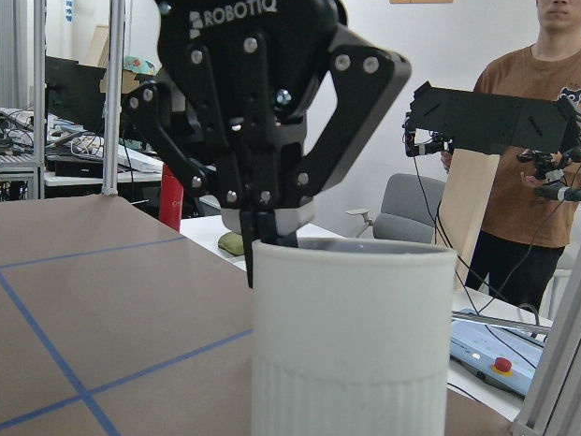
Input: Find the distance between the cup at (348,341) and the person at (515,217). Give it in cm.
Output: 147.7
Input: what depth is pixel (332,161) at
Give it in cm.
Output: 17.5
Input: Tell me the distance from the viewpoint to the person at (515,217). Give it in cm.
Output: 144.8
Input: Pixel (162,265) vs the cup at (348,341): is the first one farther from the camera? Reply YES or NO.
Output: YES
